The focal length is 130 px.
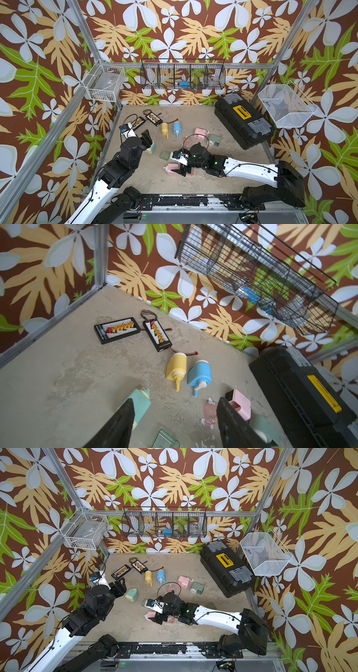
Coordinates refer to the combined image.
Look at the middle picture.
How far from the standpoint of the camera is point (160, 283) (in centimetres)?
59.4

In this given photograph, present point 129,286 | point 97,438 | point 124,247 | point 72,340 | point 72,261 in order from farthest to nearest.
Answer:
point 129,286, point 124,247, point 72,261, point 72,340, point 97,438

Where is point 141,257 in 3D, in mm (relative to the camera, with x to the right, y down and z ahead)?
(-155, -303, 532)

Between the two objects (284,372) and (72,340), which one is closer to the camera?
(72,340)

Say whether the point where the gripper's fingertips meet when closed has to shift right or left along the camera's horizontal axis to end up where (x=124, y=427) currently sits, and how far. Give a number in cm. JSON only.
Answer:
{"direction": "left", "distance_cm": 3.3}

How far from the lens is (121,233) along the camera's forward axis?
487 millimetres

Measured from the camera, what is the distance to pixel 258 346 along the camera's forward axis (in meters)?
0.744

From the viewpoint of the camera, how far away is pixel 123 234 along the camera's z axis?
487 mm

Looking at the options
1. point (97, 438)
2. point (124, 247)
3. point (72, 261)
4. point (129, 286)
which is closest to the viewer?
point (97, 438)

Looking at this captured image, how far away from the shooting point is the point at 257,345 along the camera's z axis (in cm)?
73.6

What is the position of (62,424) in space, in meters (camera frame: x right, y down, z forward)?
(-0.249, 0.185, 0.271)

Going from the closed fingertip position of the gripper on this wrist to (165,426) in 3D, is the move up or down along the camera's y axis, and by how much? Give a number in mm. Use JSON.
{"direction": "down", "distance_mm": 190}

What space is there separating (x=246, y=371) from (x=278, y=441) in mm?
280

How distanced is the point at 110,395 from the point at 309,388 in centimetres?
67.4

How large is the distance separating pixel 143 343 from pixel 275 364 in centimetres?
57.6

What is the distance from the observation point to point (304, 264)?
45.0 centimetres

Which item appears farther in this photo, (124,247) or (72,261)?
(124,247)

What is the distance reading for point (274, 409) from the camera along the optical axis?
549mm

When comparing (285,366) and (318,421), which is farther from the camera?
(285,366)

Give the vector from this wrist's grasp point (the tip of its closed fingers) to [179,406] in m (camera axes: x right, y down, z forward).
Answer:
(0.007, 0.165, 0.303)

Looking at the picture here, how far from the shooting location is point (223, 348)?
67.3cm

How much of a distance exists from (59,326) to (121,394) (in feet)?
0.925

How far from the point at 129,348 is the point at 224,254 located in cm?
47.7

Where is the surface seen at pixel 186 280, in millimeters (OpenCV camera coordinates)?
(37, -225, 565)

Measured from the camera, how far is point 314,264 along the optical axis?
0.446 metres

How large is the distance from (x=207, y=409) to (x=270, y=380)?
35.0cm

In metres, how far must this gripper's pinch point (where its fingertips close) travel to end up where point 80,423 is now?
0.322
